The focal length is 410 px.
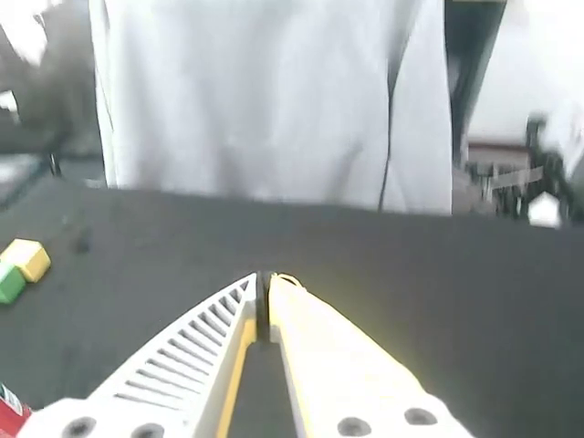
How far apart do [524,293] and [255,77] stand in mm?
399

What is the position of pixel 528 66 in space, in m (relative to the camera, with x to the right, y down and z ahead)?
(0.801, -0.516, 1.398)

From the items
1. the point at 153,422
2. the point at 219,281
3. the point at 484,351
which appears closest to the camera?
the point at 153,422

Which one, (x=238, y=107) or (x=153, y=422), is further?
(x=238, y=107)

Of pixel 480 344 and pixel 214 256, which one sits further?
pixel 214 256

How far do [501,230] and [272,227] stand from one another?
27.9 cm

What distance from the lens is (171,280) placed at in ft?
1.573

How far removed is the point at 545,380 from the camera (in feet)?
1.180

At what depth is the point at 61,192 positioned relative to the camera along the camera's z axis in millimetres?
633

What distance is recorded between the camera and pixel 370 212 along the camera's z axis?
54.2cm

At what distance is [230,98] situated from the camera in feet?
1.802

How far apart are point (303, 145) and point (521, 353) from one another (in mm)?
355

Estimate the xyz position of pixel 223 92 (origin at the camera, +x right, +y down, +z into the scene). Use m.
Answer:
(-0.091, -0.167, 0.546)

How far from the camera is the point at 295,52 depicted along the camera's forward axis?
503 millimetres

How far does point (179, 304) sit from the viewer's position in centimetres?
45.3

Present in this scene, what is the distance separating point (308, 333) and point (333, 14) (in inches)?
17.92

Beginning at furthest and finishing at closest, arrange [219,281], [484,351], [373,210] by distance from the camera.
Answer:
[373,210]
[219,281]
[484,351]

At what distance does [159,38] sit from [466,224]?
0.444m

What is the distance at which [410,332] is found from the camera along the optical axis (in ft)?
1.329

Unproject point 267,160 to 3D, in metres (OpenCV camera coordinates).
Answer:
(-0.035, -0.085, 0.594)

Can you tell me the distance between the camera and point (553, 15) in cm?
129.3

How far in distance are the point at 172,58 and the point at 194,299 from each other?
304 mm

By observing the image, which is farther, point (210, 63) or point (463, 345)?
point (210, 63)
